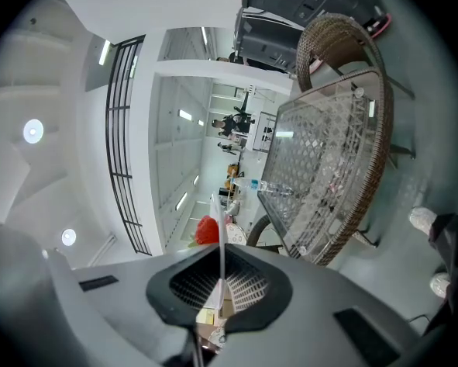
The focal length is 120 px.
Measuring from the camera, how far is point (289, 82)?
1442mm

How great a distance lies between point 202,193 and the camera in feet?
21.742

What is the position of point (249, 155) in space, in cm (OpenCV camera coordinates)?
(83.8, -108.2, 458.2)

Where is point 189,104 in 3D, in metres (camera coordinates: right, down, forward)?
(-1.416, -2.855, 3.665)

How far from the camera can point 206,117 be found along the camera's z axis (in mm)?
5251

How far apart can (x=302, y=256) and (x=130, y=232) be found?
4053 millimetres

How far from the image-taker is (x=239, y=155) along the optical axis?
235.90 inches

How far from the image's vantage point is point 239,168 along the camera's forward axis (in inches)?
242.14

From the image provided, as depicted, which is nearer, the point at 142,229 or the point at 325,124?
the point at 325,124

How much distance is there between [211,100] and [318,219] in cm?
632.2

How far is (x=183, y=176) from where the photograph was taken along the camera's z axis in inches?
175.58

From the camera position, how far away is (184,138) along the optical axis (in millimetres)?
3993

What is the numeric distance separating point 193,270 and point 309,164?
1.466 feet

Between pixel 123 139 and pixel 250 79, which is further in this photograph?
pixel 123 139

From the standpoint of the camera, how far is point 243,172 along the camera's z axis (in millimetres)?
5282

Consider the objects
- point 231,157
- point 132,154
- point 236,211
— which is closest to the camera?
point 132,154

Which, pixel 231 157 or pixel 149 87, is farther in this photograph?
pixel 231 157

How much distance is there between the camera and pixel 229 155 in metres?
5.963

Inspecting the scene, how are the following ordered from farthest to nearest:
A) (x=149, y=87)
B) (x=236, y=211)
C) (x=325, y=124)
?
1. (x=236, y=211)
2. (x=149, y=87)
3. (x=325, y=124)

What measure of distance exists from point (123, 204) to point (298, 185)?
346.4 centimetres

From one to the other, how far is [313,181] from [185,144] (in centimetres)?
441.0

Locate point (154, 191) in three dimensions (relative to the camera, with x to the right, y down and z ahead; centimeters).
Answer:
(-155.1, 16.1, 216.0)

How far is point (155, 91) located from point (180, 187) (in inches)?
128.63
